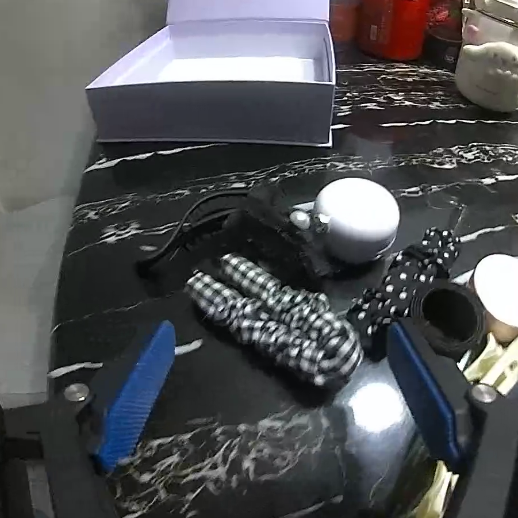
[request] Can you estimate how wide the white round case near 357,221 actually is?
[reply] 0.05 metres
[request] What depth does the camera see the dotted scrunchie near 409,276 at?
[reply] 0.17 metres
[request] How far is the cream character jug near 498,52 from me, looking through this camera?
[reply] 0.30 metres
[request] Which sits closer to the camera, the cream hair clip near 501,362 or the open lavender box near 230,86, in this frame?
[reply] the cream hair clip
[request] Find the distance between the checked scrunchie near 276,316 and the camera.
[reply] 0.16 metres
[request] How far from the camera would you say the white round case near 357,221 is?
[reply] 0.19 metres
